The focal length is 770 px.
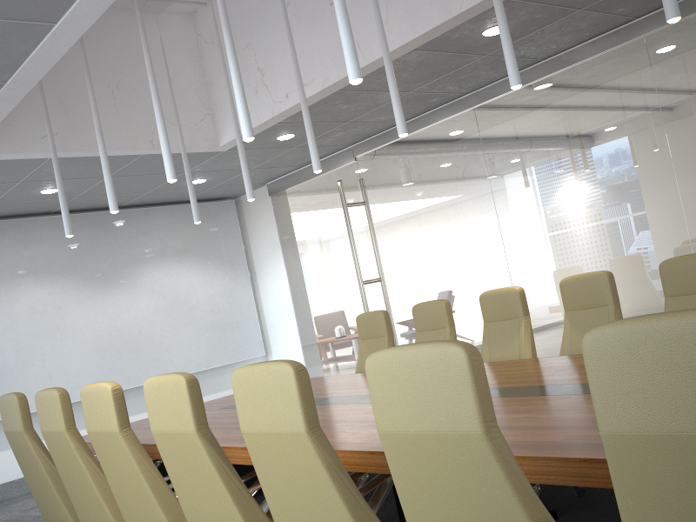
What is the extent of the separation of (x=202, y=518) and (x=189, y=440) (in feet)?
1.54

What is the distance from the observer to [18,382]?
952 centimetres

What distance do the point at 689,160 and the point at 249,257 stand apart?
278 inches

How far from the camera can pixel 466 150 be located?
8665mm

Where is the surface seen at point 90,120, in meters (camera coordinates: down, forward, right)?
(-1.38, 7.53, -2.53)

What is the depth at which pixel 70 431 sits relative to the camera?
452 cm

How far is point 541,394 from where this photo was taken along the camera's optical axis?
13.0 ft

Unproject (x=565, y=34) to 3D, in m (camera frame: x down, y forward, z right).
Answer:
(-2.03, 7.00, 1.95)

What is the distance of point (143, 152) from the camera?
26.2ft

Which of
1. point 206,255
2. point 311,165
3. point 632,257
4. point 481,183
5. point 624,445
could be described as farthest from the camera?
point 206,255

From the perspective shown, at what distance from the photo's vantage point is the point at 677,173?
694 cm

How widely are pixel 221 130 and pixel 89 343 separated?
372 centimetres

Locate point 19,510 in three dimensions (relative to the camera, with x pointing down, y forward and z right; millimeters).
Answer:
(2786, 8494, -3671)

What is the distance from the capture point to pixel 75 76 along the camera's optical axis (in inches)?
296

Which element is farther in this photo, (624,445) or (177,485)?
(177,485)

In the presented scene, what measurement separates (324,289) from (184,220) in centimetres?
239

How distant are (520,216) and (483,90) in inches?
55.9

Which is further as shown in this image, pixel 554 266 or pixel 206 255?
pixel 206 255

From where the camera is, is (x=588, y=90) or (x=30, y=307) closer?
(x=588, y=90)

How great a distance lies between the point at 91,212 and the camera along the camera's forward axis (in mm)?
10516

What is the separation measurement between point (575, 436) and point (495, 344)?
3460 mm

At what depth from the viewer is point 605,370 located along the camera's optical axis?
5.88 feet

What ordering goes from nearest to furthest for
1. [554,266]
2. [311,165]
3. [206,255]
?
[554,266] < [311,165] < [206,255]
